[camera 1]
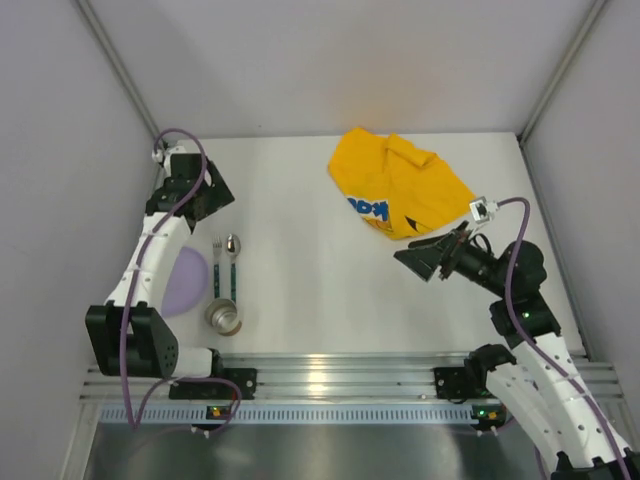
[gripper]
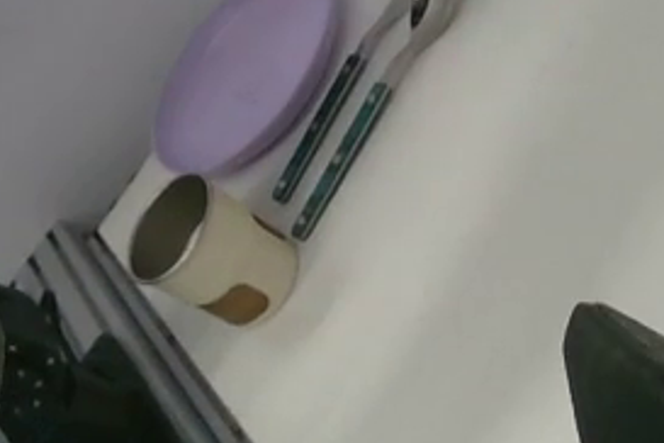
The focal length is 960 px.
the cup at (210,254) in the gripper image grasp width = 2.7 inches
